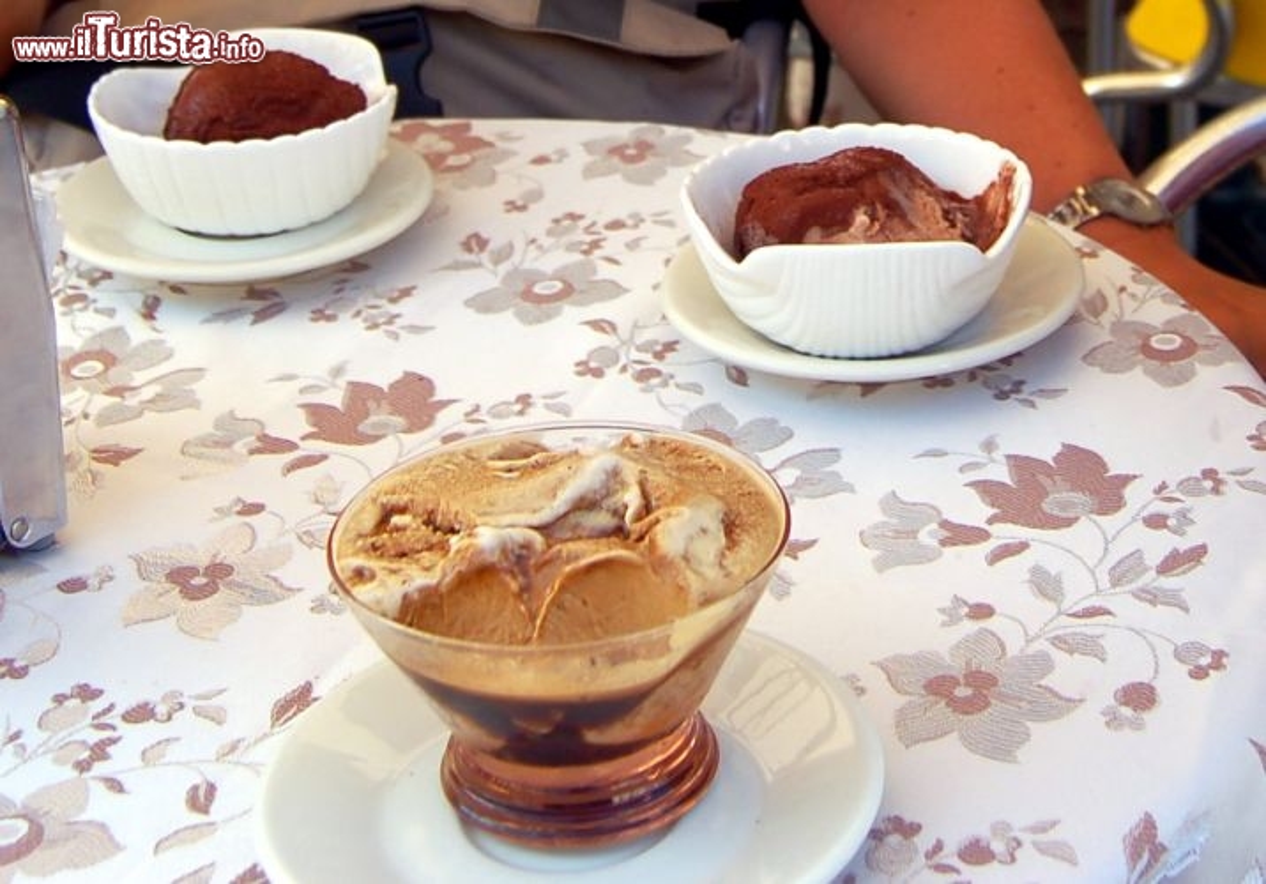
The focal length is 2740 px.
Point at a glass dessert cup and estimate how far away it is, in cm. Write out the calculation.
Position in the image: (580, 693)
Opposite edges: (449, 800), (785, 513)
Span in pixels = sqrt((785 - 449)^2 + (800 - 513)^2) = 442 px
True span: about 10.4 cm
Depth = focal length * true span / span in pixels = 2740 * 10.4 / 442 = 64.5 cm
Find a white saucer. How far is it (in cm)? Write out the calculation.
Position in the image: (969, 347)
Opposite edges: (683, 333), (1075, 304)
Span in pixels = sqrt((1075 - 683)^2 + (333 - 304)^2) = 393 px
True span: about 13.1 cm
Depth = focal length * true span / span in pixels = 2740 * 13.1 / 393 = 91.3 cm
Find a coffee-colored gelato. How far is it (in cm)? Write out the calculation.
Position in the image: (556, 540)
Opposite edges: (336, 557), (778, 522)
Span in pixels = sqrt((778 - 336)^2 + (557 - 522)^2) = 443 px
True span: about 10.6 cm
Depth = focal length * true span / span in pixels = 2740 * 10.6 / 443 = 65.6 cm
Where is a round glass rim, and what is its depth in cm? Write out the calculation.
Position in the image: (591, 644)
Opposite edges: (329, 570), (789, 513)
Span in pixels = sqrt((789 - 329)^2 + (570 - 513)^2) = 464 px
True span: about 10.5 cm
Depth = focal length * true span / span in pixels = 2740 * 10.5 / 464 = 62.0 cm
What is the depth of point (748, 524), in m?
0.662
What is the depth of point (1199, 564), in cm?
76.9
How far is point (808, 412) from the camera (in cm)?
88.6
